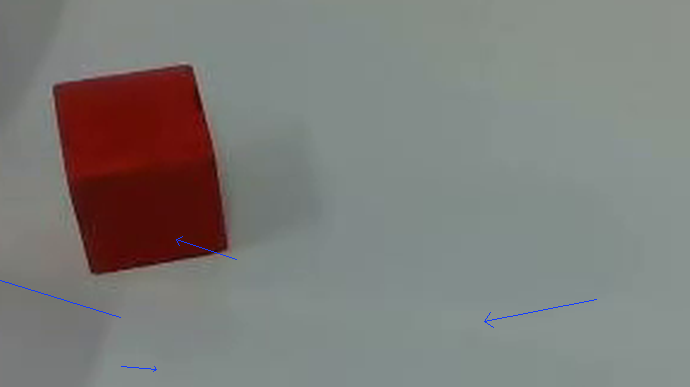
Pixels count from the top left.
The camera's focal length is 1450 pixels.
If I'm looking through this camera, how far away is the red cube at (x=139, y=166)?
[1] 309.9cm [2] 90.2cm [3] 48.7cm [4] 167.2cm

[3] 48.7cm

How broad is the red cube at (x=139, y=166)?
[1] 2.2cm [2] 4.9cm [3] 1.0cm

[2] 4.9cm

